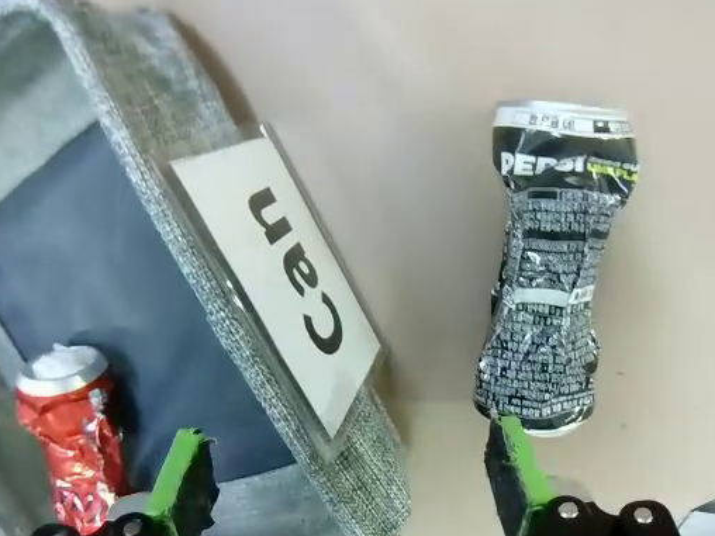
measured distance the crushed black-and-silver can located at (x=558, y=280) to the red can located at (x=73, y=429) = 9.5 inches
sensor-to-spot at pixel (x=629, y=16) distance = 7.4 inches
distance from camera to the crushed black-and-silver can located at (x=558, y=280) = 7.2 inches
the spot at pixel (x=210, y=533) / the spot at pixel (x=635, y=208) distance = 11.3 inches
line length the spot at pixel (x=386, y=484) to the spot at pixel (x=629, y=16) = 9.3 inches
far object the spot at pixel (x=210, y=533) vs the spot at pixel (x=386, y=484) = The spot at pixel (x=210, y=533)
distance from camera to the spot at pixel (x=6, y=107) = 8.0 inches
